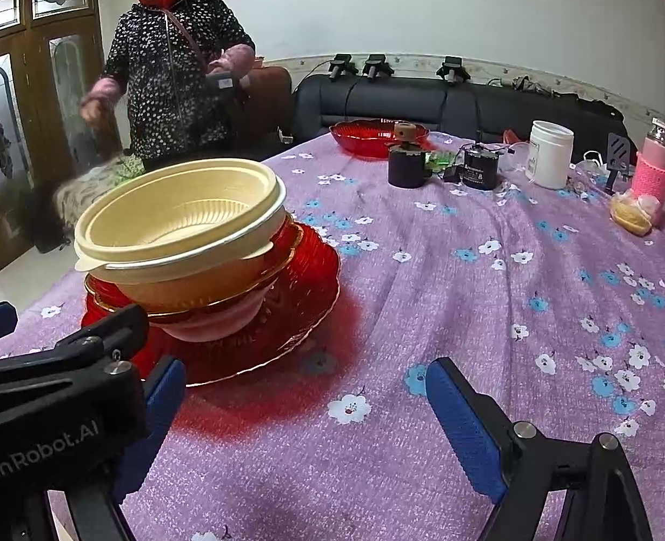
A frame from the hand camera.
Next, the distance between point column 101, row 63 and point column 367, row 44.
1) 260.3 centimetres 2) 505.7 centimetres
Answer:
1
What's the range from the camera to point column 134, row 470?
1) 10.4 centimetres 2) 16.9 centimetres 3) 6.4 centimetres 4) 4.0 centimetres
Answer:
3
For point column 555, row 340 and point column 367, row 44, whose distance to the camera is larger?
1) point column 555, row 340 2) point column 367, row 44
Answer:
2
